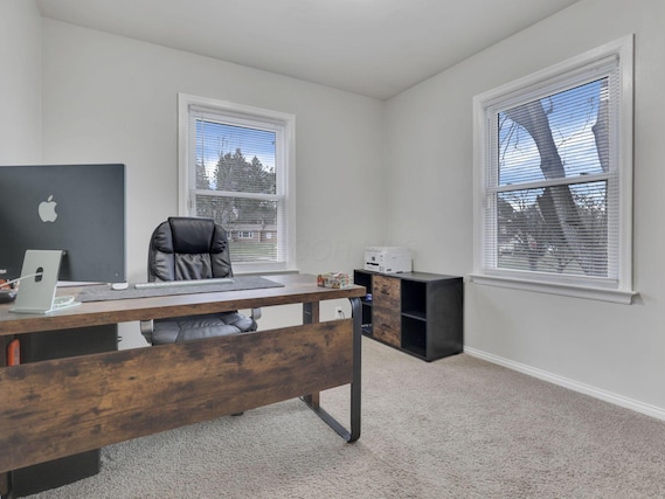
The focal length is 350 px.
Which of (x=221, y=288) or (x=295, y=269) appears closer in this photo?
(x=221, y=288)

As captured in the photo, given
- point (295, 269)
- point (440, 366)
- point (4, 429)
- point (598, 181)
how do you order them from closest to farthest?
1. point (4, 429)
2. point (598, 181)
3. point (440, 366)
4. point (295, 269)

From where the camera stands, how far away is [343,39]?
2.88 meters

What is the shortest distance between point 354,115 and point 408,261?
1.75 metres

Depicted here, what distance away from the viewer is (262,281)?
2049mm

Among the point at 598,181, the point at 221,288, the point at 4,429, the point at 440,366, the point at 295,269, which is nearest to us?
the point at 4,429

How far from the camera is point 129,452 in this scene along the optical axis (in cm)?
180

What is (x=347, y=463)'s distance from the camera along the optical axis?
168 cm

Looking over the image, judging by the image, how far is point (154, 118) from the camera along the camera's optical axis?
2.99 meters

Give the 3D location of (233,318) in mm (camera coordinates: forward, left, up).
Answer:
(2356, 653, -455)

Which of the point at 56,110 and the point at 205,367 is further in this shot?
the point at 56,110

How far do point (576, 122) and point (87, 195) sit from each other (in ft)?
9.54

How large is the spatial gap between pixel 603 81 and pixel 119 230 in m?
2.93

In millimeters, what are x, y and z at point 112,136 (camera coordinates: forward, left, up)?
(2859, 1737, 899)

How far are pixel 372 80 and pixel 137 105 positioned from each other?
219 cm

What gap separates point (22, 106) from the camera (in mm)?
2313

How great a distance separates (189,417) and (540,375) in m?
2.43

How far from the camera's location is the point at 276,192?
3.58m

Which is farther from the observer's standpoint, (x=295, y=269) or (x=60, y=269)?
(x=295, y=269)

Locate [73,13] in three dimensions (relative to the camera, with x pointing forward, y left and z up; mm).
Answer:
(2599, 1859, 1695)

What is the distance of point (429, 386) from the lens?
2531mm

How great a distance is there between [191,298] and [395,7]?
2375 mm

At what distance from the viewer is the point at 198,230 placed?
253 cm
